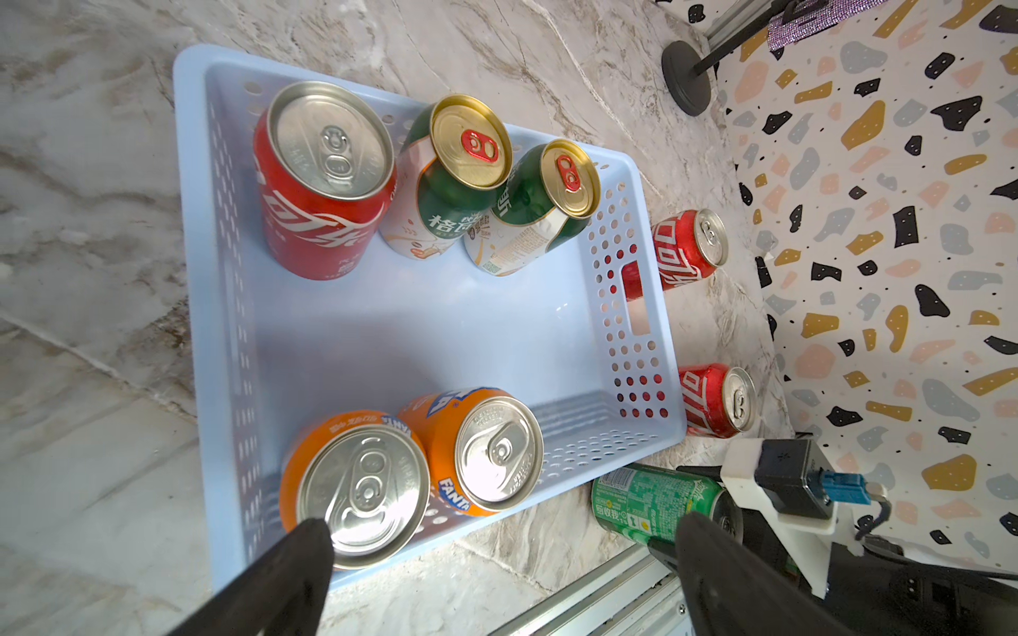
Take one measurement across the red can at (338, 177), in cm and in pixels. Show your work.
Real span: about 6.1 cm
Opposite edges: (260, 186), (395, 171)
Apparent span = sqrt((395 - 260)^2 + (186 - 171)^2) = 136 px
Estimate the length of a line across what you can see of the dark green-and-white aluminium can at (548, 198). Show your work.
Real span: about 11.5 cm
Opposite edges: (494, 274), (583, 151)
Apparent span = sqrt((583 - 494)^2 + (274 - 151)^2) = 152 px
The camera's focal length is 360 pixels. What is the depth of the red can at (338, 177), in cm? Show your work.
Depth = focal length * real span / apparent span = 360 * 6.1 / 136 = 16.1 cm
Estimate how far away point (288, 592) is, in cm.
7.7
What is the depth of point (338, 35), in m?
0.291
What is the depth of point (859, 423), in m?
0.592
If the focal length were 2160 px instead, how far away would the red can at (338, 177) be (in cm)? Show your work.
Depth = focal length * real span / apparent span = 2160 * 6.1 / 136 = 96.9 cm
